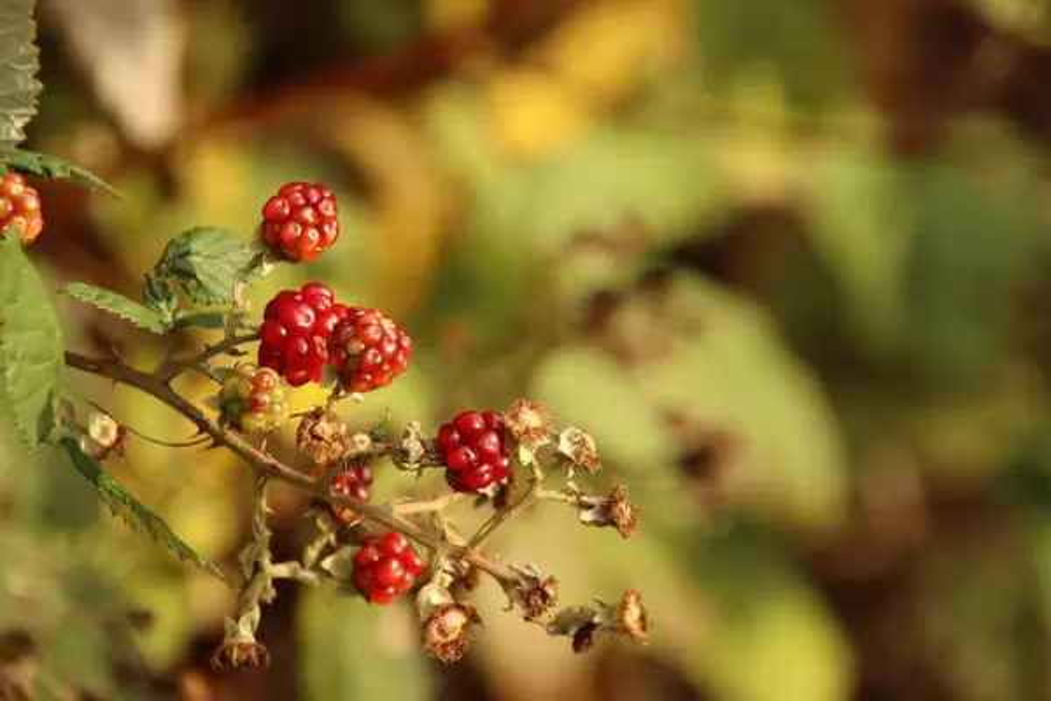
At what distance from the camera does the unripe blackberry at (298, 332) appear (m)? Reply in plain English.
The photo places the unripe blackberry at (298, 332) at a depth of 0.307 meters.

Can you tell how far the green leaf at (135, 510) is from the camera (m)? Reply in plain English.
From where the picture was taken, the green leaf at (135, 510) is about 0.308 meters away.

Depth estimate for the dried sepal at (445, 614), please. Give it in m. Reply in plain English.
The z-distance from the camera to the dried sepal at (445, 614) is 0.303 meters.

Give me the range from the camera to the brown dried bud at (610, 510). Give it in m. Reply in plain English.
Looking through the camera, the brown dried bud at (610, 510) is about 0.308 meters away.

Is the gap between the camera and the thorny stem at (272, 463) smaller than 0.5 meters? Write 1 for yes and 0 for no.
1

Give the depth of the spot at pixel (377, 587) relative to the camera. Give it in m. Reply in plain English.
Seen from the camera, the spot at pixel (377, 587) lies at a depth of 0.322 meters.

